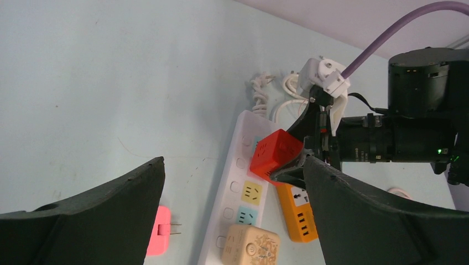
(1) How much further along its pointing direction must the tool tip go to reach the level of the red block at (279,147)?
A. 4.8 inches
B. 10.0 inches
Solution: A.
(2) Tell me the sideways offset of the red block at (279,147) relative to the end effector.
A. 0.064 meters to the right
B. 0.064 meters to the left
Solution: A.
